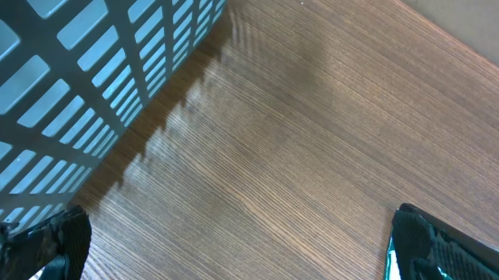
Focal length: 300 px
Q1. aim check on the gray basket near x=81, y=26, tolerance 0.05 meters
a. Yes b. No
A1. b

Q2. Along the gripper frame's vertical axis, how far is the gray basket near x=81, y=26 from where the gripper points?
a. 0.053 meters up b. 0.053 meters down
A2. a

